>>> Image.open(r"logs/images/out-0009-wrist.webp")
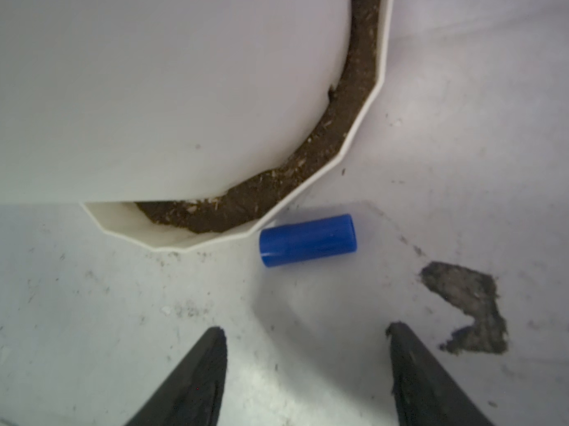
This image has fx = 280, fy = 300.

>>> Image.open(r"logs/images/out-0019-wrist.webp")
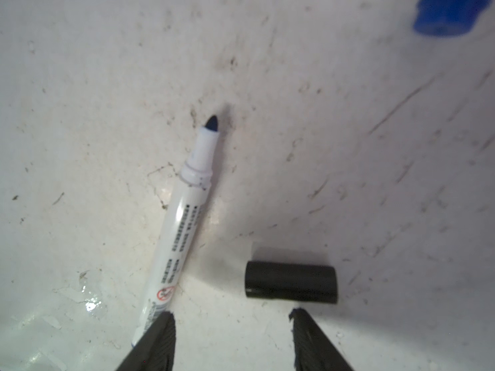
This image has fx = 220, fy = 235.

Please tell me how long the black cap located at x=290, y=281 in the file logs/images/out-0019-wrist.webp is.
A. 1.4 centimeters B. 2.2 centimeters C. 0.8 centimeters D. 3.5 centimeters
D.
